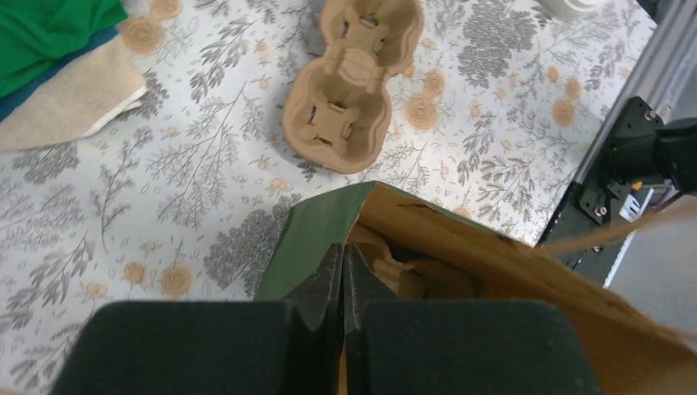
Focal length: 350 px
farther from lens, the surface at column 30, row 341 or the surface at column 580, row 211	The surface at column 580, row 211.
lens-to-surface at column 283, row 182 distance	38.8 cm.
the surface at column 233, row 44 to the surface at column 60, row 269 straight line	28.0 cm.
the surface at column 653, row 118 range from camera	52.4 cm.
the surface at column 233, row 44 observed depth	37.8 cm.
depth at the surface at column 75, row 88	30.5 cm.
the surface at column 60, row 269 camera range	33.1 cm.
